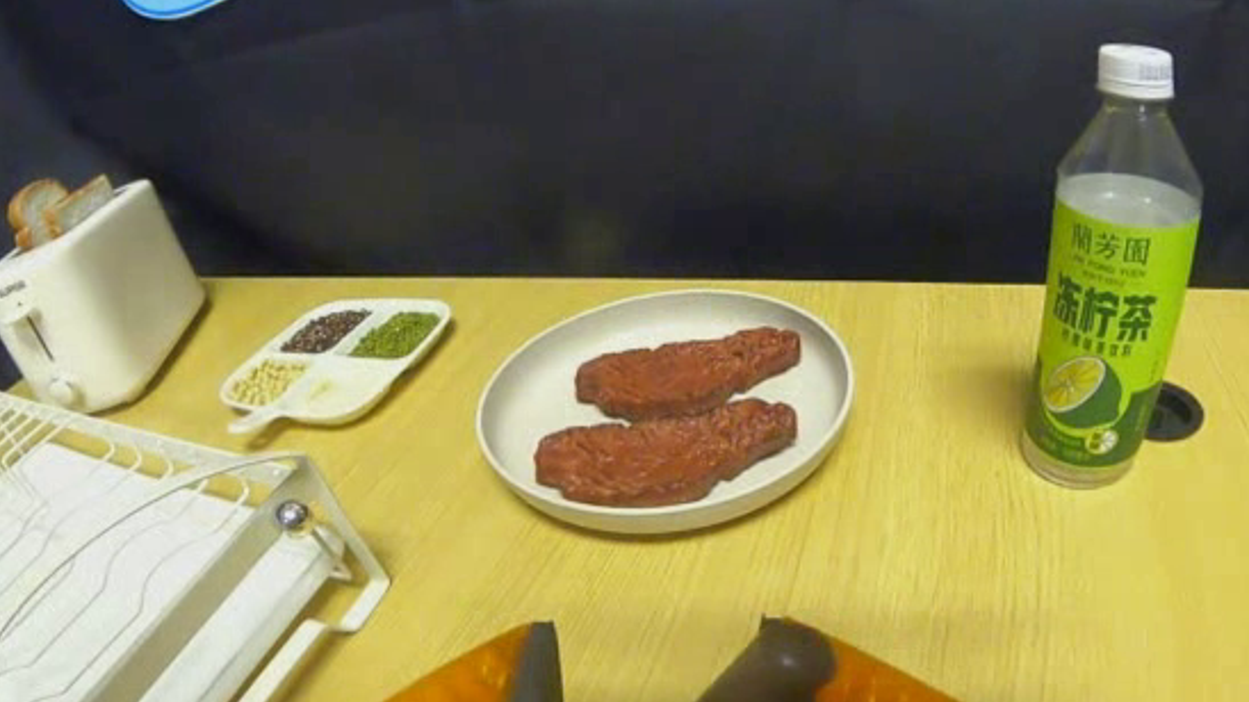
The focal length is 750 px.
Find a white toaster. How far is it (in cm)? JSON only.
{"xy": [96, 292], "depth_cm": 47.5}
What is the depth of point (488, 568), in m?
0.320
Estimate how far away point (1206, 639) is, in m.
0.202
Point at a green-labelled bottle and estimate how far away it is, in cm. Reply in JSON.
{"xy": [1129, 194], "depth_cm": 23.1}
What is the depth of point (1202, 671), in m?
0.190
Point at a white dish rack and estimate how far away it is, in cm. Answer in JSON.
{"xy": [76, 570], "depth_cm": 32.8}
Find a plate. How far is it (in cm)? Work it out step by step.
Position in the image: (532, 406)
Edges: (477, 411), (846, 411)
Span in pixels = 846 - 477 = 369 px
True span ≈ 19.5 cm
Depth = focal length · true span / span in pixels = 750 · 19.5 / 369 = 39.6 cm
